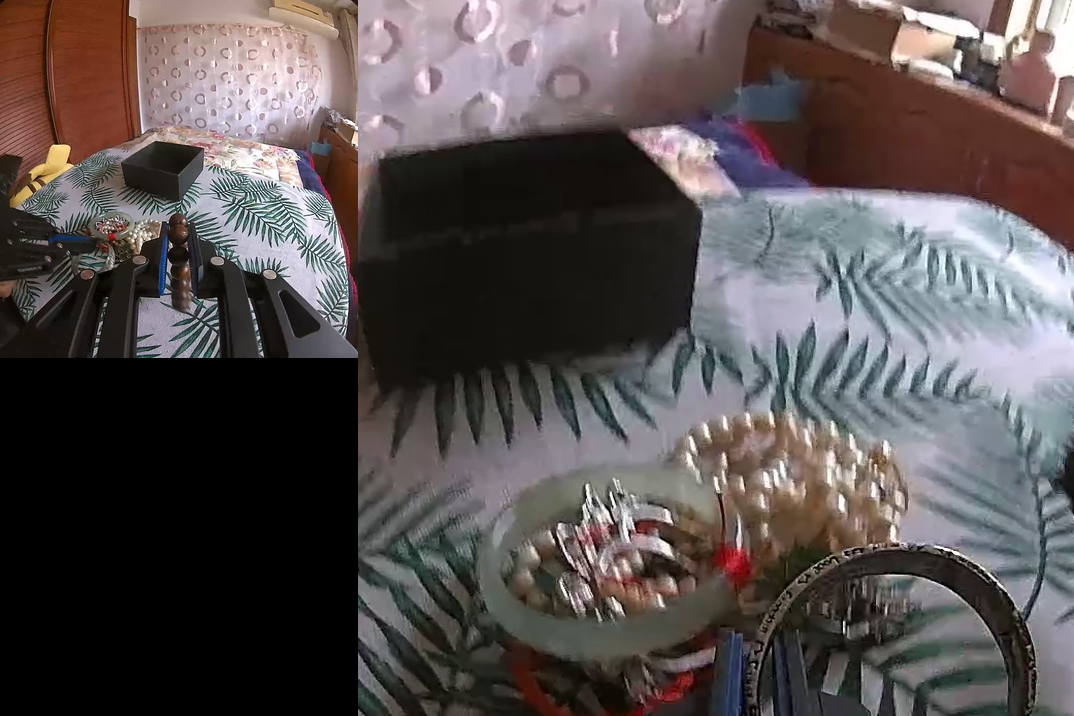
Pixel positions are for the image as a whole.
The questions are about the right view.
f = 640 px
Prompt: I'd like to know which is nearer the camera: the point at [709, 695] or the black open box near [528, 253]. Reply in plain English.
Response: The point at [709, 695] is nearer.

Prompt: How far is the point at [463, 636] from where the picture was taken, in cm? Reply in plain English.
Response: I'd say 14.3 centimetres.

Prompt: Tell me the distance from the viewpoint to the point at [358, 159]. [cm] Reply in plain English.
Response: Maybe 175.1 centimetres.

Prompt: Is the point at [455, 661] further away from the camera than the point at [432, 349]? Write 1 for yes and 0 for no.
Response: 0

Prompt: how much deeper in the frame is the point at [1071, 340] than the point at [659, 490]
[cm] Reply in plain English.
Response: Close to 14.1 centimetres.

